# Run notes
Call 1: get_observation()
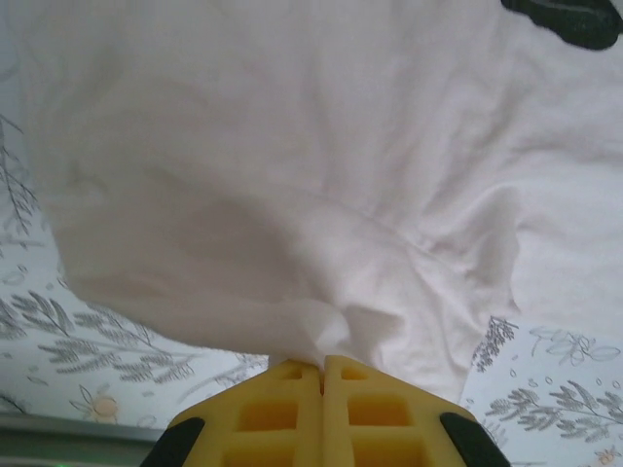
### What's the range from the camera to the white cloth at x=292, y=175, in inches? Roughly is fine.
About 7 in

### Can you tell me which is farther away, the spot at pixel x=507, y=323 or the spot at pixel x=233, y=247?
The spot at pixel x=507, y=323

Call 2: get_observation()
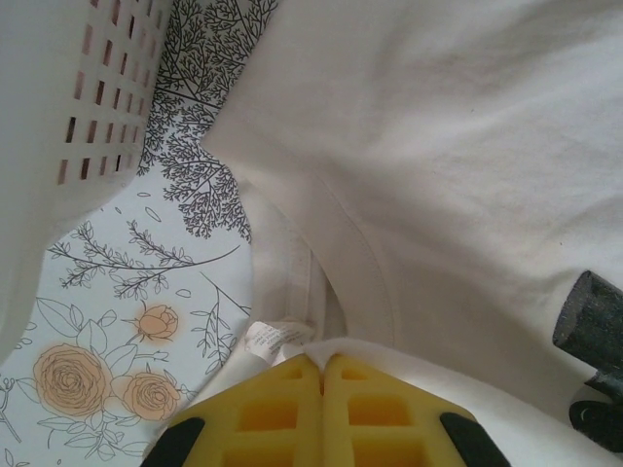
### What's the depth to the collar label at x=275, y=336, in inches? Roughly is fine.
About 6 in

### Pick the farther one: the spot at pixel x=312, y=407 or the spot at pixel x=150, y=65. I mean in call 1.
The spot at pixel x=150, y=65

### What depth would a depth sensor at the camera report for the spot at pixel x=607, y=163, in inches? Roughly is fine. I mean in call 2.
About 6 in

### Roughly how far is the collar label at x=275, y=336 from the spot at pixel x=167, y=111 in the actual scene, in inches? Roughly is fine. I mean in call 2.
About 4 in

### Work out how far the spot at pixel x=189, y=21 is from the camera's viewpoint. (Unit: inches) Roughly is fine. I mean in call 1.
About 7 in

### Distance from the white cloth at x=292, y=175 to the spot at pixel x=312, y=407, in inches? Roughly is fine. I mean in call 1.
About 5 in

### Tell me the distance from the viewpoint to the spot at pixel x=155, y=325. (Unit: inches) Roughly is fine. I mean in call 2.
About 7 in

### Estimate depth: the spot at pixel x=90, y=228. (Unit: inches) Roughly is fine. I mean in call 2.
About 7 in

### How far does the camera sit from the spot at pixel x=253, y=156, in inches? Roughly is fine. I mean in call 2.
About 6 in

